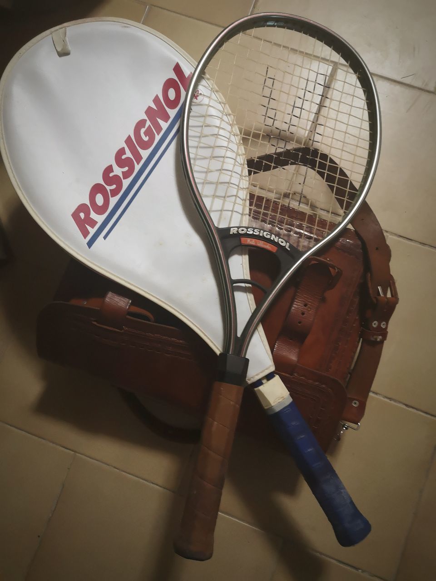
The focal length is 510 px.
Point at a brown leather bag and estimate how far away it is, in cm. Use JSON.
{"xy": [292, 332], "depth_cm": 61.4}
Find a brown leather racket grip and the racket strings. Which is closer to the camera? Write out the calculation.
Brown leather racket grip: pixel (209, 473), depth ≈ 55.6 cm
Racket strings: pixel (279, 122), depth ≈ 76.1 cm
Compare the depths: 55.6 < 76.1
Closer to the camera: brown leather racket grip
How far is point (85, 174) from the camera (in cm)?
61.0
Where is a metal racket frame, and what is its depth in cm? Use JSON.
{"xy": [222, 233], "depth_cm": 59.6}
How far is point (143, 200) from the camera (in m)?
0.62
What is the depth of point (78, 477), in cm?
72.9
